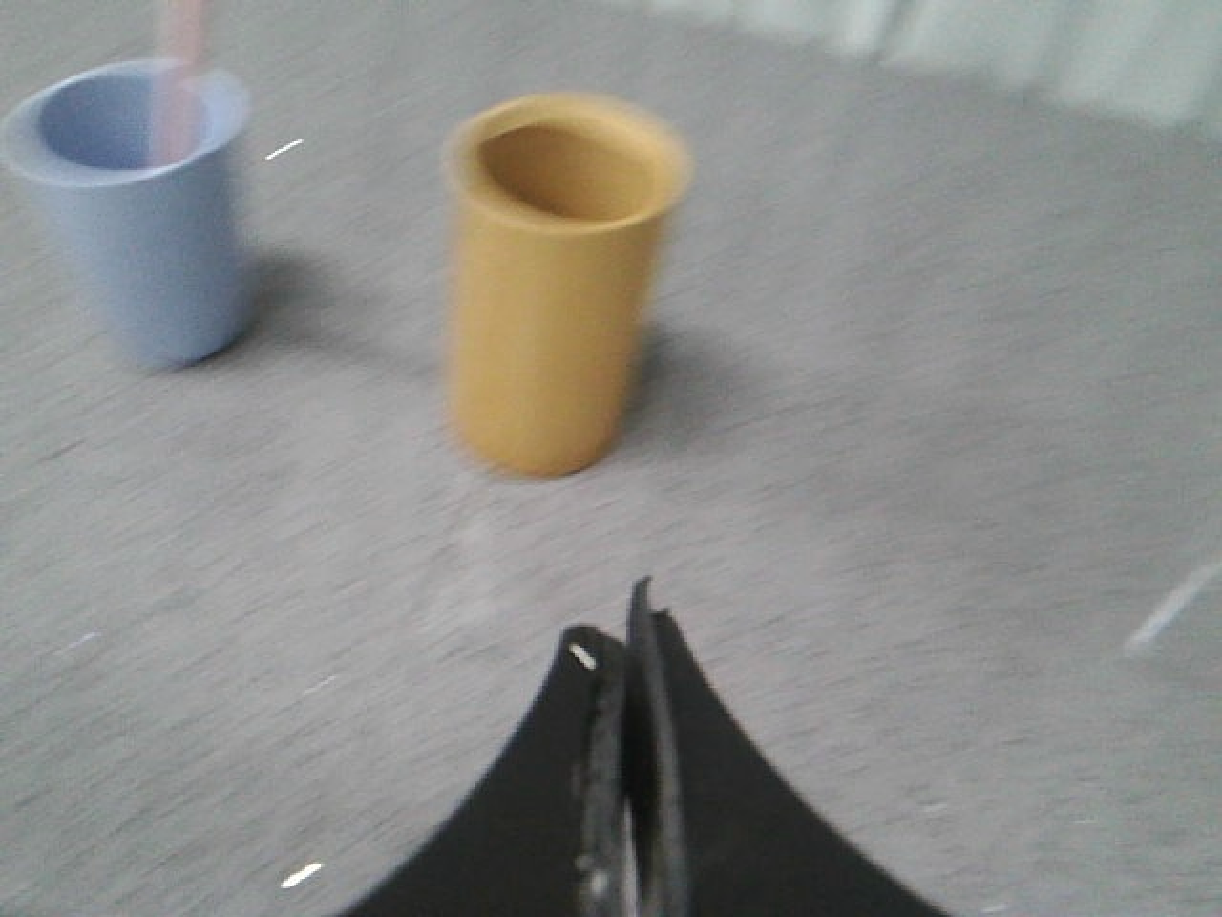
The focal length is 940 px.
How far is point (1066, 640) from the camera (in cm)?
37.9
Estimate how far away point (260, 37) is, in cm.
62.6
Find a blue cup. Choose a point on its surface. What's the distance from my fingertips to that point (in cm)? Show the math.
Where the fingertips would meet: pixel (629, 694), depth ≈ 11.7 cm
Blue cup: pixel (146, 234), depth ≈ 35.8 cm
Forward = object depth - fingertip depth = 35.8 - 11.7 = 24.1 cm
Right of the fingertips ≈ -17.6 cm
Down from the fingertips ≈ -10.8 cm
Distance = √(forward² + right² + down²) = √(24.1² + (-17.6)² + (-10.8)²) = 31.7 cm
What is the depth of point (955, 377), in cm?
47.7
